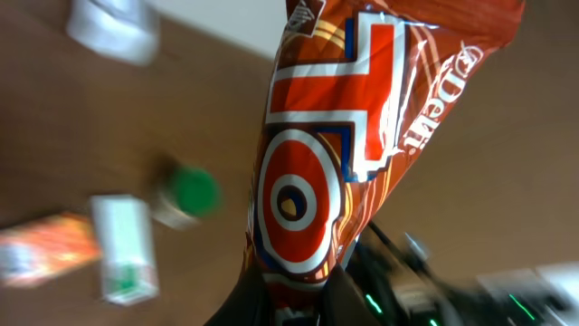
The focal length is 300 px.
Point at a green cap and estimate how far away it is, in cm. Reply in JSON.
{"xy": [194, 188], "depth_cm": 41.2}
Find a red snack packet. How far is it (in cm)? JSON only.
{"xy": [378, 60], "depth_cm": 7.7}
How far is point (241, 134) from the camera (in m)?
0.656
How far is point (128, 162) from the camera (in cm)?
43.5
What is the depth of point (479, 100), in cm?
81.4
